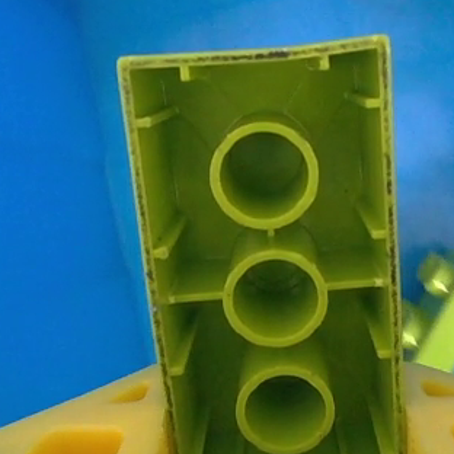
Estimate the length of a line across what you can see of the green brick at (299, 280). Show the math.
Physical size: about 3.3 cm
Edges: (148, 293), (396, 273)
Apparent size = sqrt((396 - 148)^2 + (293 - 273)^2) = 249 px
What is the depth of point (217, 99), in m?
0.083
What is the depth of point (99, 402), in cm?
7.7
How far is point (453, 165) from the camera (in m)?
0.173
